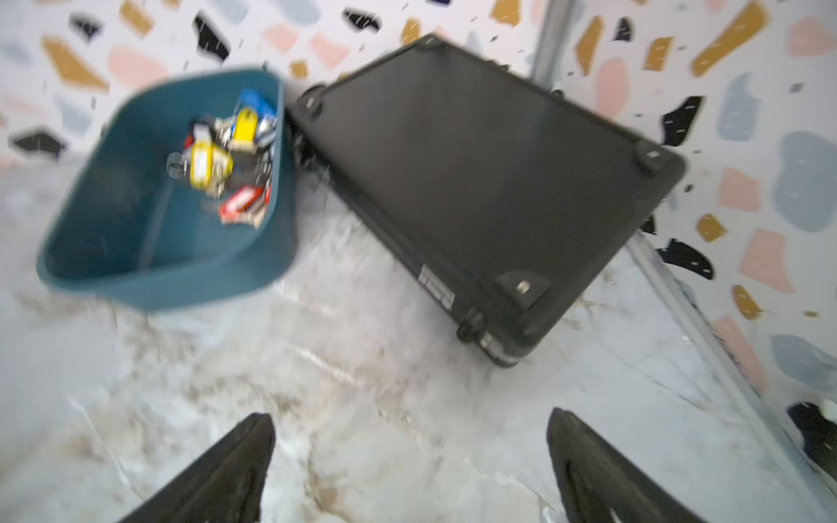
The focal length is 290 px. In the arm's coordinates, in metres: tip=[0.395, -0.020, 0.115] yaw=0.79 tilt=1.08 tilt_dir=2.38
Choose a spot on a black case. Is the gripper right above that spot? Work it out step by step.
Black case: pixel (504, 189)
Going straight down, the gripper lands at: (420, 455)
Gap right in the picture ≈ 0.062 m
Gap up in the picture ≈ 0.148 m
Picture right, in the arm's axes = (cos(yaw), sin(yaw)) = (cos(0.79), sin(0.79)) = (0.704, 0.710)
Picture up, in the arm's axes = (-sin(yaw), cos(yaw)) = (-0.710, 0.704)
Move = gap right * picture right + gap up * picture up = 0.062 * (0.704, 0.710) + 0.148 * (-0.710, 0.704) = (-0.061, 0.148) m
Target = tip + move = (0.395, -0.020) + (-0.061, 0.148) = (0.334, 0.128) m
Length of the move = sqrt((-0.061)^2 + 0.148^2) = 0.160 m
Lined up (within 0.02 m)? 0.160 >= 0.02, so no
